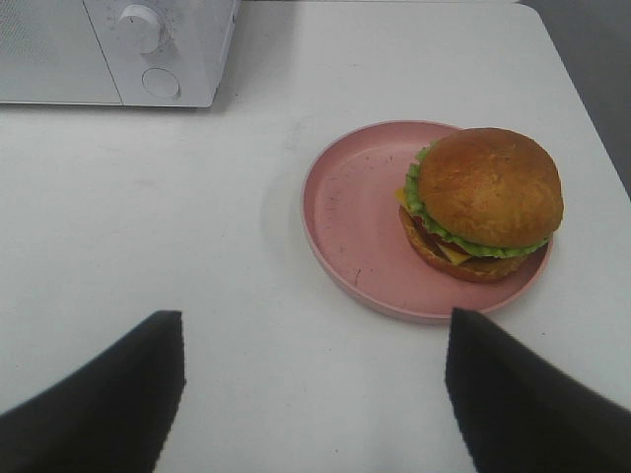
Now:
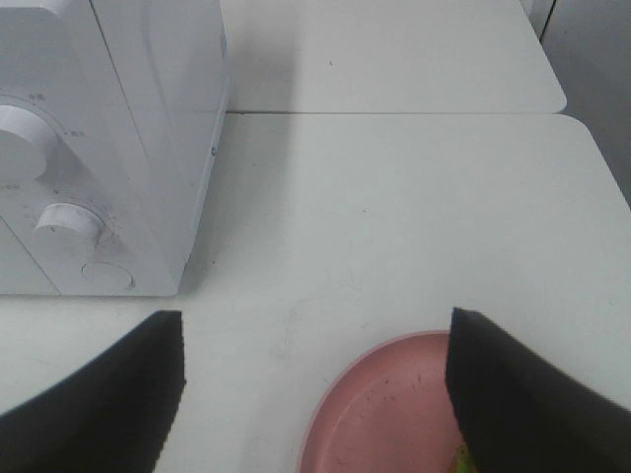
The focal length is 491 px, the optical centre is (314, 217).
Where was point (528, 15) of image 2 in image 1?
out of view
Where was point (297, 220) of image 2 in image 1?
[301, 70]
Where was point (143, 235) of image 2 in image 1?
[191, 39]
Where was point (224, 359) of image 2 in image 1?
[247, 150]
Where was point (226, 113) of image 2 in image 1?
out of view
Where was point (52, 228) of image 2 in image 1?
[131, 18]
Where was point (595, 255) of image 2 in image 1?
[532, 94]
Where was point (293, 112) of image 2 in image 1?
[298, 1]
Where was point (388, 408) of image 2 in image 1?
[368, 172]
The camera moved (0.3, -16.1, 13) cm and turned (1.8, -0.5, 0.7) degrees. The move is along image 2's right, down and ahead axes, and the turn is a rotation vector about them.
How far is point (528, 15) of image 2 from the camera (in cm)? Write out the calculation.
In image 1: out of view, so can't triangulate
Depth ≈ 72.2 cm
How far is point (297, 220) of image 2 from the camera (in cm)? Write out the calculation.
In image 1: (301, 70)
Lens distortion: small
Without the rotation = (301, 70) rotated by (-1.8, 0.5, -0.7) degrees = (304, 87)
Shift in y = 87 - 220 = -133 px
Pixels from centre = 87 - 217 = -130 px
Depth = (focal length * move down - pixels from centre * move ahead) / shift = (491 * (-16.1) - (-130) * 13) / (-133) = (-7905.1 - (-1690)) / (-133) = -6215.1 / (-133) = 46.7 cm
